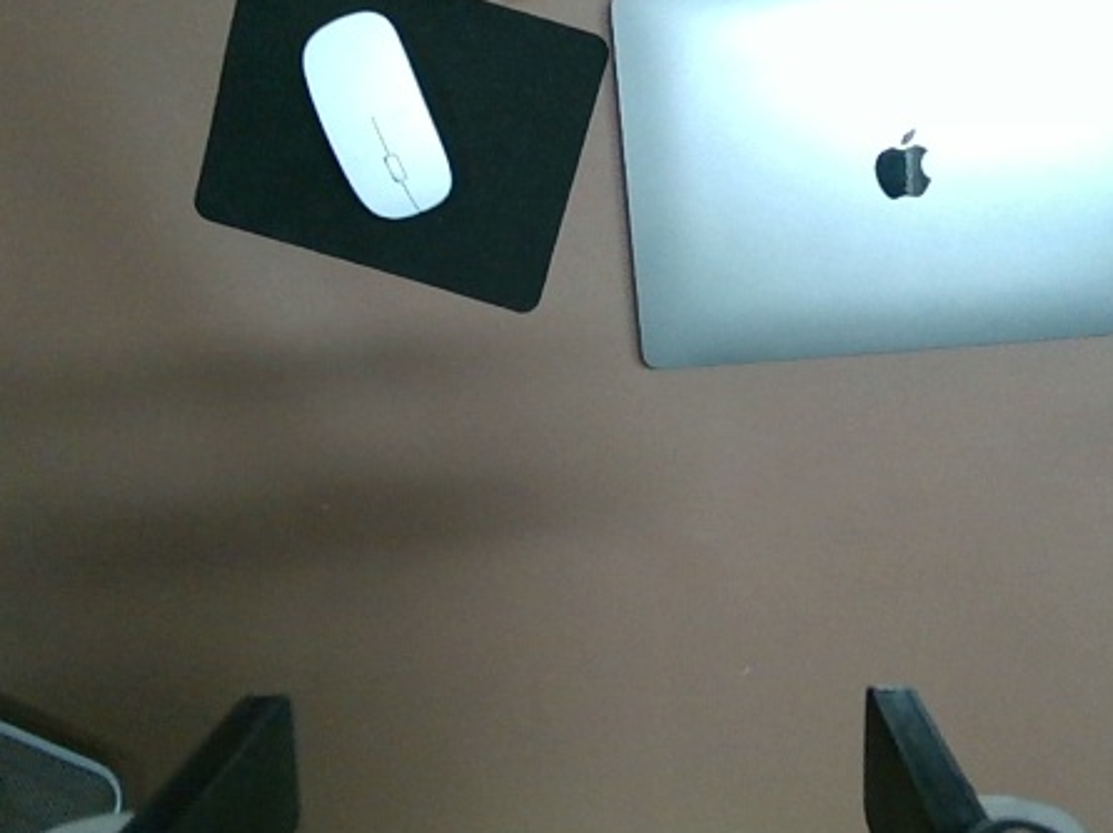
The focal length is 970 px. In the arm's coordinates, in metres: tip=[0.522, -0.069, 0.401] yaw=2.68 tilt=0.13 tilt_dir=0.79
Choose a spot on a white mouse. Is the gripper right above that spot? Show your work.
White mouse: at (365, 88)
Going straight down, the gripper lands at: (657, 305)
Gap right in the image: about -0.154 m
Gap up in the image: about 0.124 m
Image right, in the arm's axes = (cos(yaw), sin(yaw)) = (cos(2.68), sin(2.68)) = (-0.895, 0.445)
Image up, in the arm's axes = (-sin(yaw), cos(yaw)) = (-0.445, -0.895)
Move = gap right * image right + gap up * image up = -0.154 * (-0.895, 0.445) + 0.124 * (-0.445, -0.895) = (0.083, -0.180) m
Target = tip + move = (0.522, -0.069) + (0.083, -0.180) = (0.605, -0.249) m
Length of the move = sqrt(0.083^2 + (-0.180)^2) = 0.198 m
Lined up (within 0.02 m)? 0.198 >= 0.02, so no
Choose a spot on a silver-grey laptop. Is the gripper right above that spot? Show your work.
Silver-grey laptop: at (884, 160)
Going straight down, the gripper lands at: (657, 305)
Gap right in the image: about 0.127 m
Gap up in the image: about 0.079 m
Image right, in the arm's axes = (cos(yaw), sin(yaw)) = (cos(2.68), sin(2.68)) = (-0.895, 0.445)
Image up, in the arm's axes = (-sin(yaw), cos(yaw)) = (-0.445, -0.895)
Move = gap right * image right + gap up * image up = 0.127 * (-0.895, 0.445) + 0.079 * (-0.445, -0.895) = (-0.149, -0.014) m
Target = tip + move = (0.522, -0.069) + (-0.149, -0.014) = (0.373, -0.083) m
Length of the move = sqrt((-0.149)^2 + (-0.014)^2) = 0.150 m
Lined up (within 0.02 m)? 0.150 >= 0.02, so no
